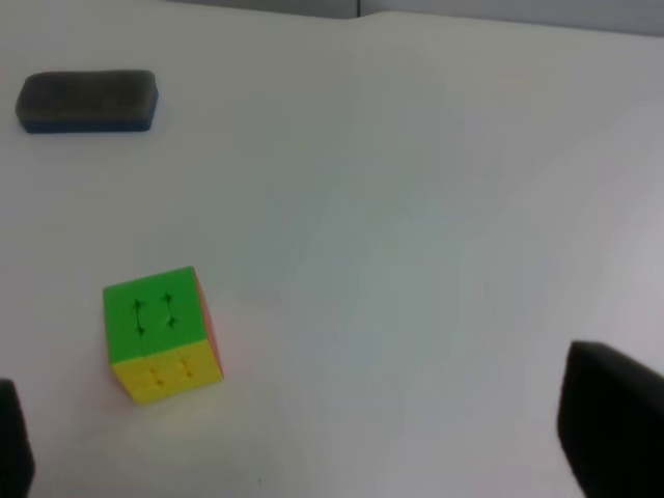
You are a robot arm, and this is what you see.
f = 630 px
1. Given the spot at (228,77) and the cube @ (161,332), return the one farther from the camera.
The spot at (228,77)
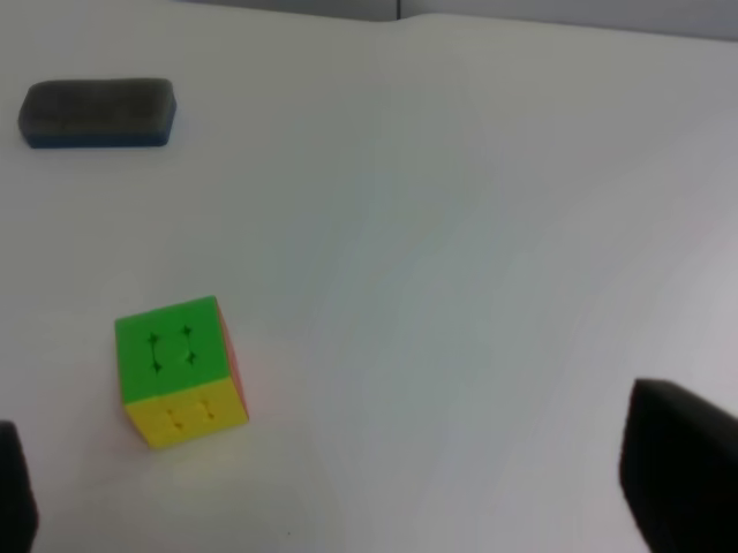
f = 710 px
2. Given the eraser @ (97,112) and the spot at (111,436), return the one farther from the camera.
The eraser @ (97,112)
